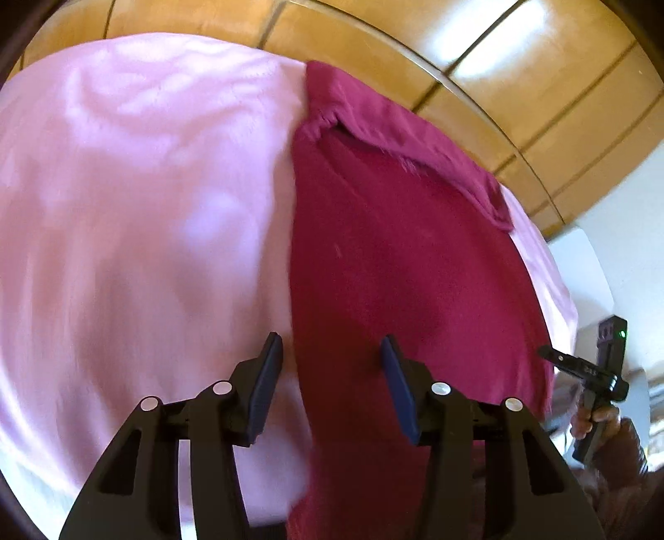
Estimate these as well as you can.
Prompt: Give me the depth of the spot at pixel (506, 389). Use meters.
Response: 0.196 meters

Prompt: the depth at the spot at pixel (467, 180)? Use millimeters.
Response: 339 millimeters

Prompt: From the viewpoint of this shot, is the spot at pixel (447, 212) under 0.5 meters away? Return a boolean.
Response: true

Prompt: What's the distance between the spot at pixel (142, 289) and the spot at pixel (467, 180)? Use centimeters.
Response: 41.6 centimeters

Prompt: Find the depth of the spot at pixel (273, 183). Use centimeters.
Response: 18.3 centimeters

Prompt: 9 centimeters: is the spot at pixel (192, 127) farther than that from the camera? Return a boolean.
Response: true

